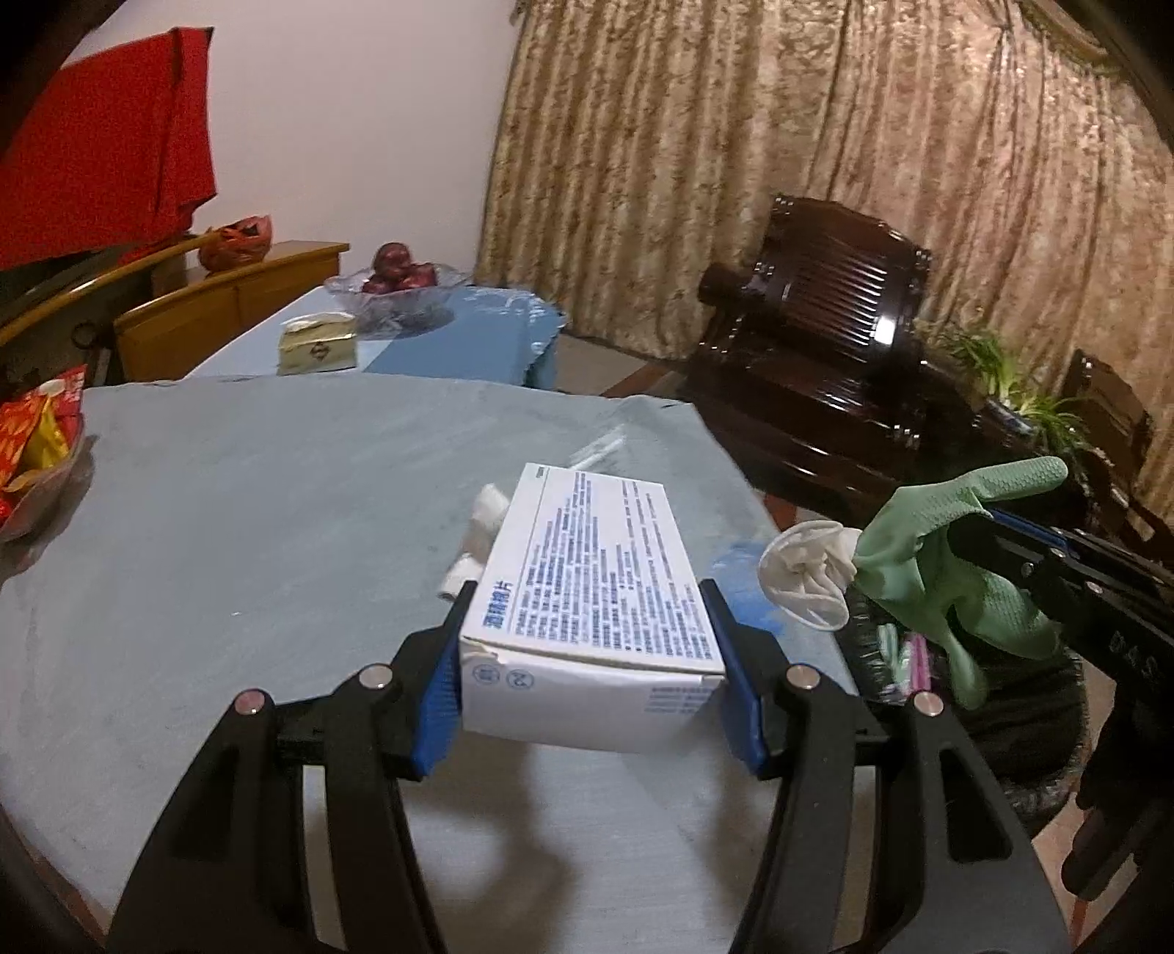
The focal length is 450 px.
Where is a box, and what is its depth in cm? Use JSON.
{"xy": [588, 643], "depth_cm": 8.4}
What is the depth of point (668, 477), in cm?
44.7
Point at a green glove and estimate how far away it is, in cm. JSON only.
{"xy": [907, 568], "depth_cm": 13.3}
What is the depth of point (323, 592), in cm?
27.6
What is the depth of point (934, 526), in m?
0.126
